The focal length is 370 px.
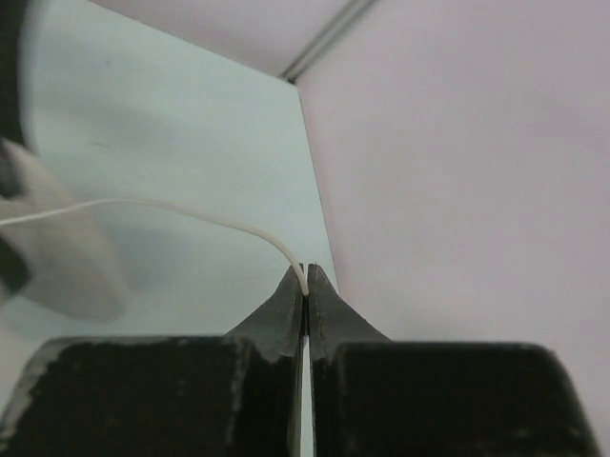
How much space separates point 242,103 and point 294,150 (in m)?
0.130

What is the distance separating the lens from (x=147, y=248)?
0.477 metres

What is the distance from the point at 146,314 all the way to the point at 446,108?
1.648 feet

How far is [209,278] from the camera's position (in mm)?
518

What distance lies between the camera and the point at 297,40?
759 mm

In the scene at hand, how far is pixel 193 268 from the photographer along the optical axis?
19.97 inches

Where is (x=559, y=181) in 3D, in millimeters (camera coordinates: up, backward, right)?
(59, -435, 296)

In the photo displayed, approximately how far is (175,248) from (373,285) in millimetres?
321

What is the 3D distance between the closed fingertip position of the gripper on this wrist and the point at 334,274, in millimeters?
542

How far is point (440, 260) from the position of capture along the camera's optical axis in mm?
542

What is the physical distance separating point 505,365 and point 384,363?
0.035 feet

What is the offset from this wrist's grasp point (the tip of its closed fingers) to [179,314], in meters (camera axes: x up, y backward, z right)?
(-0.090, -0.323, -0.164)

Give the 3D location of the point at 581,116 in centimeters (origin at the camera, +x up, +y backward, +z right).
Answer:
(13.2, -42.3, 31.3)

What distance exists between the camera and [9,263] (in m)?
0.224

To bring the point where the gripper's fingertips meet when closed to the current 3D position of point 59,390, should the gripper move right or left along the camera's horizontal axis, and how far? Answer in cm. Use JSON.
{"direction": "left", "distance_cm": 2.0}

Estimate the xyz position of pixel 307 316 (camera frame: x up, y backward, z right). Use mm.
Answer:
(-22, -95, -1)

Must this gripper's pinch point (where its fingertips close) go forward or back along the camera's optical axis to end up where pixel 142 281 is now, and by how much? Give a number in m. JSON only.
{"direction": "forward", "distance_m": 0.308}

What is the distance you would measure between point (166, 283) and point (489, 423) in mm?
491

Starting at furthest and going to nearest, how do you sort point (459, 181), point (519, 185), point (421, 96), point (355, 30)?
point (355, 30) > point (421, 96) > point (459, 181) > point (519, 185)

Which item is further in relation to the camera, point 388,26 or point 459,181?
point 388,26

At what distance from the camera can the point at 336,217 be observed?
70.3 centimetres

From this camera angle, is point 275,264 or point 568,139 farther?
point 275,264

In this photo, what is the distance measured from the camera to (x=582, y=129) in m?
0.422

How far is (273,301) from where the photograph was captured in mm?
104

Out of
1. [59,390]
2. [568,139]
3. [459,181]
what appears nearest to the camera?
[59,390]

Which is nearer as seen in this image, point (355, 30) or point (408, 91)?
point (408, 91)
